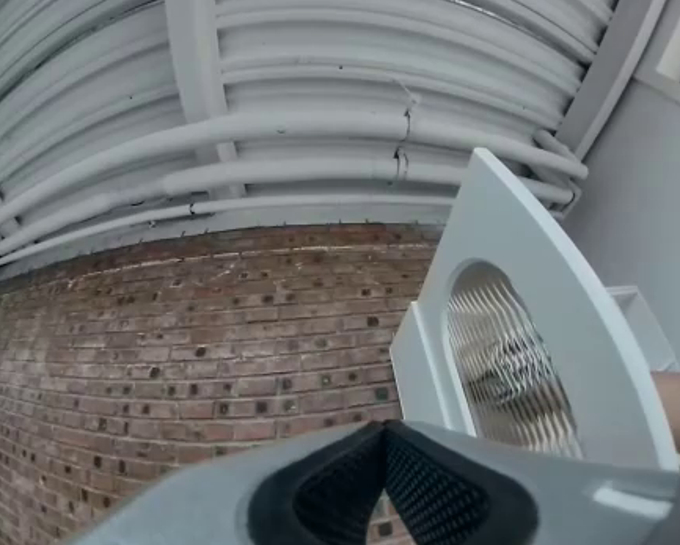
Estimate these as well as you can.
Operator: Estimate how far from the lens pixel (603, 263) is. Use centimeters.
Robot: roughly 83.7 cm
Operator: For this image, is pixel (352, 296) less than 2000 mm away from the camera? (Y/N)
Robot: Y
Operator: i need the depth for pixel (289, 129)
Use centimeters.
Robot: roughly 72.8 cm
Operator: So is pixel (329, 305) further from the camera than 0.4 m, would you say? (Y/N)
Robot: Y
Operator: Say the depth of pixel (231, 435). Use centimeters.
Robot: roughly 53.0 cm
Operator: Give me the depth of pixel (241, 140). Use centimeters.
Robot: roughly 75.3 cm
